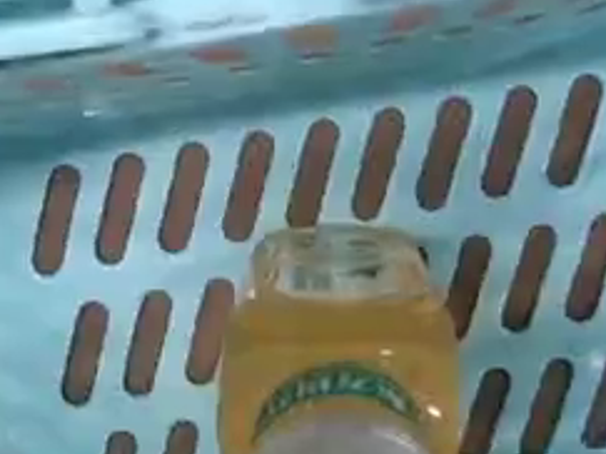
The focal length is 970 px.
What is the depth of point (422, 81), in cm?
31.7
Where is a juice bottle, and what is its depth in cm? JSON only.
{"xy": [330, 417], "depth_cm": 18.8}
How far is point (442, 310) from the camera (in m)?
0.25
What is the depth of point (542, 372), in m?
0.33
